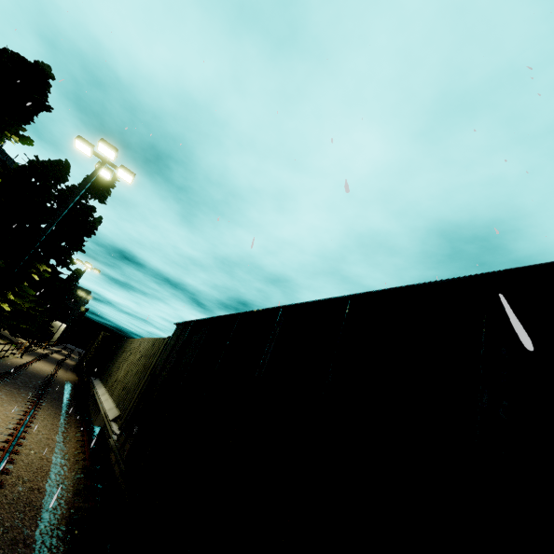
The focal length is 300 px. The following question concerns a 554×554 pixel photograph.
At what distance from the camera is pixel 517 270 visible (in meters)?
1.82

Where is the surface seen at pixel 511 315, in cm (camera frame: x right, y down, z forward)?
(88, 15, 114)

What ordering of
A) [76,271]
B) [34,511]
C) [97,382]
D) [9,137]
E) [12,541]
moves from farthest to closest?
1. [76,271]
2. [97,382]
3. [9,137]
4. [34,511]
5. [12,541]

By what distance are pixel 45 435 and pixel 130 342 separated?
503cm

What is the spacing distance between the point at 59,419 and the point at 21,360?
1714 centimetres

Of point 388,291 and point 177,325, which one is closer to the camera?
point 388,291

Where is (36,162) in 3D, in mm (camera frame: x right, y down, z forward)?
(-15280, -7243, 18503)

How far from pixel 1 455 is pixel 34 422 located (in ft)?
13.5

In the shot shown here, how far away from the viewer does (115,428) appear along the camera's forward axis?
7.75 metres

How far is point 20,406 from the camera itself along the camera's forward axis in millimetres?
11944

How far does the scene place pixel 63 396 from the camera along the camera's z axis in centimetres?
1789

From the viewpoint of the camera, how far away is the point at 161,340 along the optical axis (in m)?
9.51

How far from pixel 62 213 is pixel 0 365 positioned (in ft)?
50.1

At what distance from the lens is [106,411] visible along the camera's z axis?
9.35 meters

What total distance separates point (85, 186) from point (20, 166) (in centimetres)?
991

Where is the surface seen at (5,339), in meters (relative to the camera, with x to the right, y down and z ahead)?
(-28.44, 6.47, 30.59)

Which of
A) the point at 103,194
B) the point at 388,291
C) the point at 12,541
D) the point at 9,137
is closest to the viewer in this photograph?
the point at 388,291

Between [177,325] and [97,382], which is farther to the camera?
[97,382]

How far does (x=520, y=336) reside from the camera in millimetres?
1085

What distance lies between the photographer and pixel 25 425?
384 inches

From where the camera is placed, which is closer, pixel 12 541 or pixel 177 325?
pixel 12 541

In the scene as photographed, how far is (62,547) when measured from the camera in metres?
5.14

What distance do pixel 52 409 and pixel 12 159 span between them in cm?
1996
